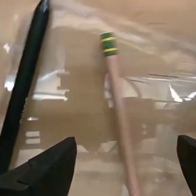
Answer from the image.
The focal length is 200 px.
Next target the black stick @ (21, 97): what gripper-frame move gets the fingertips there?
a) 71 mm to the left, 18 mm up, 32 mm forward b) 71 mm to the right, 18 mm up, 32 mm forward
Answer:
a
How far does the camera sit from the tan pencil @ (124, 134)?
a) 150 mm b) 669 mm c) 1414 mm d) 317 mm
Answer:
a
